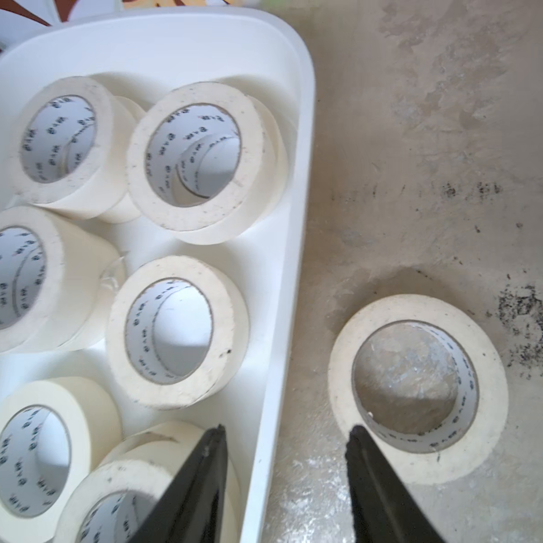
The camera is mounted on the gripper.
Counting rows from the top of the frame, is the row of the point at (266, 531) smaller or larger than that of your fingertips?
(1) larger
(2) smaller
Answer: (1) larger
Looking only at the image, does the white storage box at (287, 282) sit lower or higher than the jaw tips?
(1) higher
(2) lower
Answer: (1) higher
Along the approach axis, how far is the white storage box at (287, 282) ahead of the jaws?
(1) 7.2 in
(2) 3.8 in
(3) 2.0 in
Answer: (2) 3.8 in
